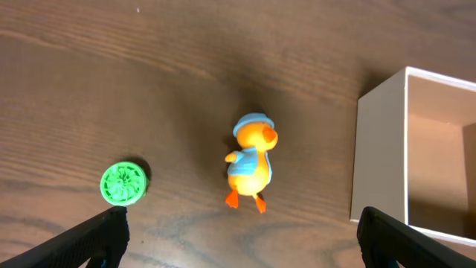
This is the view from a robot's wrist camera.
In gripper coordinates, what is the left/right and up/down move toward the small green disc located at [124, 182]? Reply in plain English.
The gripper should go 13.7cm left and 10.5cm down.
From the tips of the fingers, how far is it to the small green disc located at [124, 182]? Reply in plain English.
Roughly 23.6cm.
